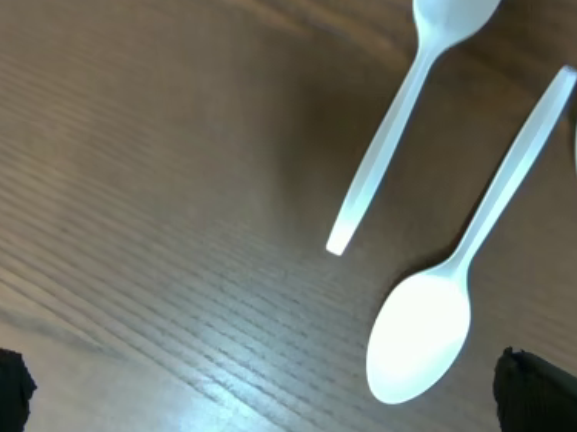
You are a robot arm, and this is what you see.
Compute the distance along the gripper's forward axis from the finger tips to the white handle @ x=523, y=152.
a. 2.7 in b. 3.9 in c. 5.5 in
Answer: c
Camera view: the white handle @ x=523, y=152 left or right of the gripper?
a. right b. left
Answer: a
